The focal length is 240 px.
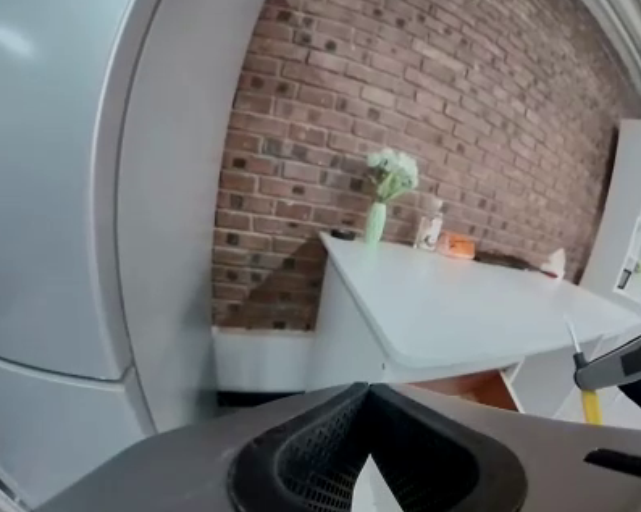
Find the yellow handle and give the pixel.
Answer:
(588, 404)

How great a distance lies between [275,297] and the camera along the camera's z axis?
0.85 meters

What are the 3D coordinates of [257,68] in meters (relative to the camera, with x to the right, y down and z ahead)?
(-0.201, -0.543, 0.624)

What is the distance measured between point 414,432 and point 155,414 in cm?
37.7

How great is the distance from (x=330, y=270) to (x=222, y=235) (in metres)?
0.36

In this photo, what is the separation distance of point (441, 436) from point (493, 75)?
1190 mm

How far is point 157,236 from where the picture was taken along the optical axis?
0.30 metres

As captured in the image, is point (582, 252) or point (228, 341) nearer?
point (228, 341)

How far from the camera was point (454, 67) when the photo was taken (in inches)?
26.63

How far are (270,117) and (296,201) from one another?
0.26 metres

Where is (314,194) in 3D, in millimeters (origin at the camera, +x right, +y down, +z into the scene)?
(-23, -193, 765)

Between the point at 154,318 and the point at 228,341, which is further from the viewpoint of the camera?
the point at 228,341

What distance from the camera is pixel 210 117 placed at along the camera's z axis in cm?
44.3

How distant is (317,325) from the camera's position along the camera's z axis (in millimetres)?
785

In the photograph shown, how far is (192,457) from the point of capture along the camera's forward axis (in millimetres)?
51

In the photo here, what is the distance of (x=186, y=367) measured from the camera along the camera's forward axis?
0.48 meters

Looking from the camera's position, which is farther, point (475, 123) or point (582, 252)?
point (582, 252)

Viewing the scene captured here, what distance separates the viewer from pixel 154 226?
0.950ft
